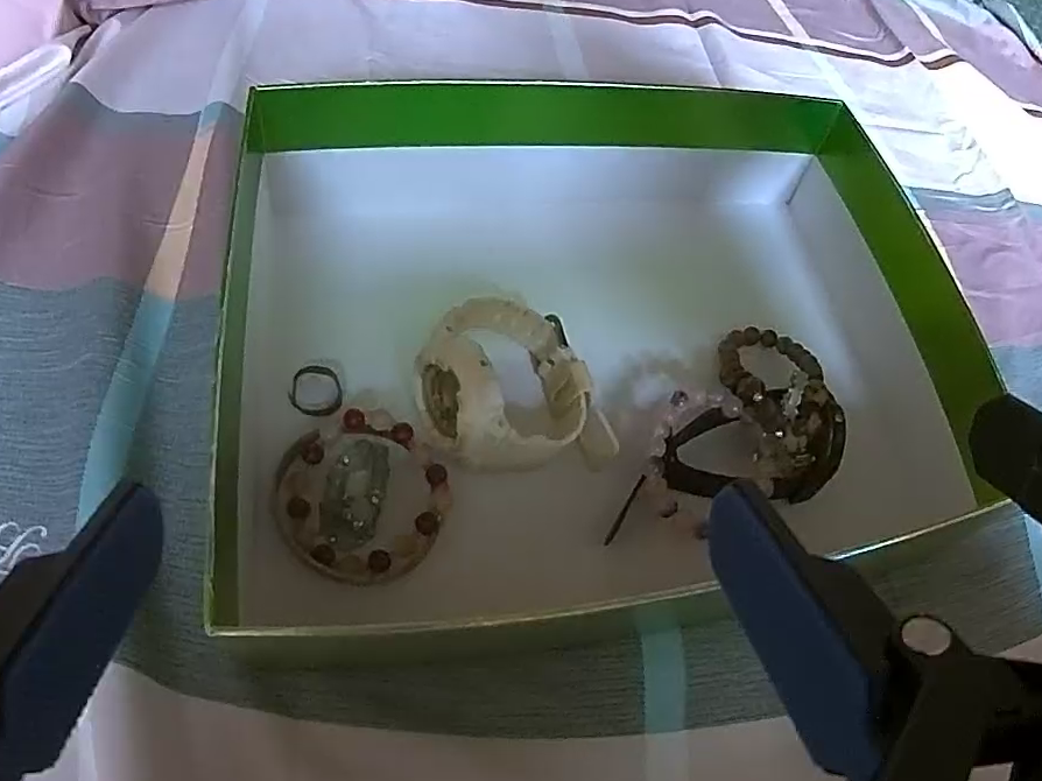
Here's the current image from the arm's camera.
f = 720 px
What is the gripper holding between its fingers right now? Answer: Nothing
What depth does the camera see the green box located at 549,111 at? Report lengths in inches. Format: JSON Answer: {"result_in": 11.6}
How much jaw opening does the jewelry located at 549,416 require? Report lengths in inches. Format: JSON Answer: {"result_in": 2.5}
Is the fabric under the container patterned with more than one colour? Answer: Yes, the fabric has areas of pink, grey-blue, white and other colours.
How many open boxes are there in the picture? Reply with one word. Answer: One
